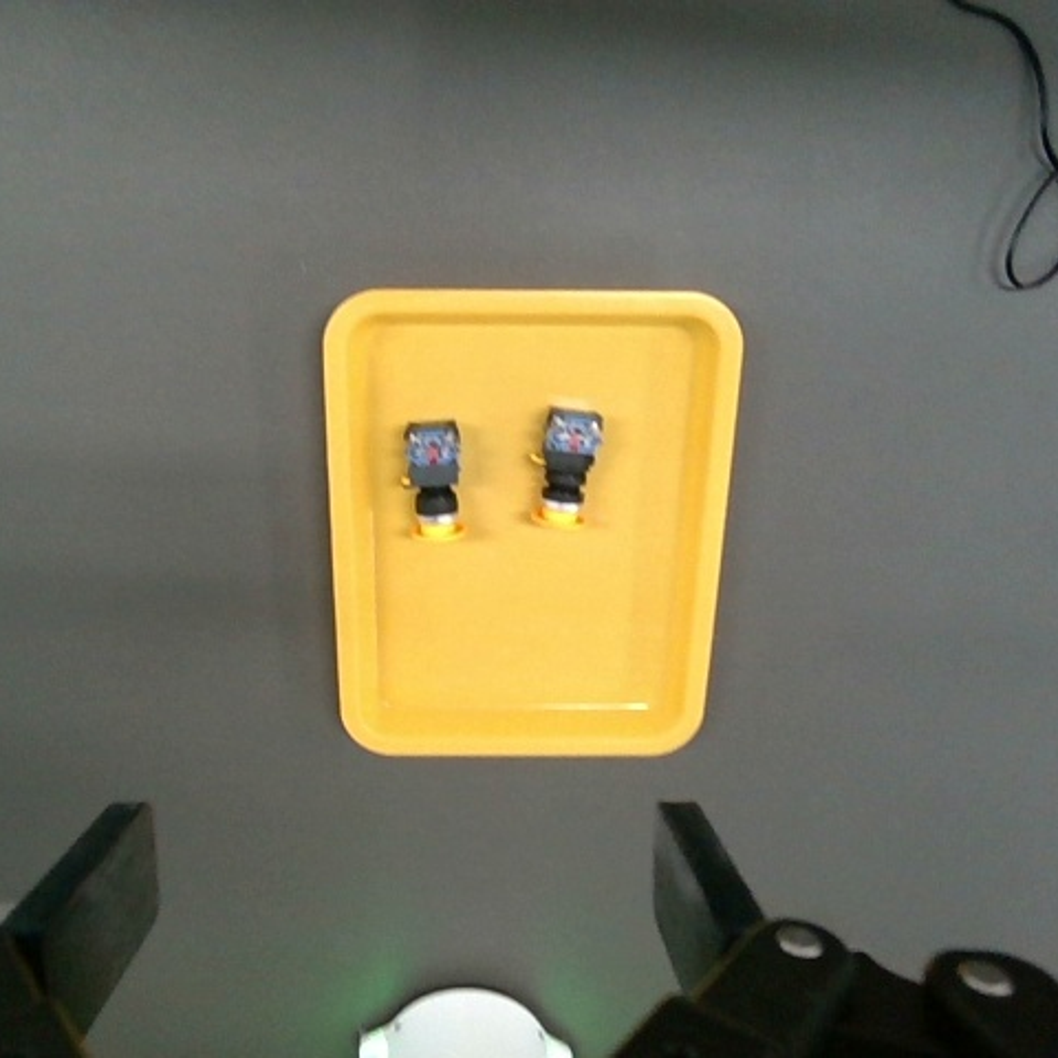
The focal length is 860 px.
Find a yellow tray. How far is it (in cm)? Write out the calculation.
Location: (519, 638)
Endpoints: (331, 522), (724, 522)
Size in pixels = 724 - 331 = 393 px
True size: about 26.5 cm
Distance from the camera = focal length * true size / size in pixels = 860 * 26.5 / 393 = 58.0 cm
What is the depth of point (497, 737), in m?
0.637
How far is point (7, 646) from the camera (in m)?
0.642
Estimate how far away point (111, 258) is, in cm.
55.2
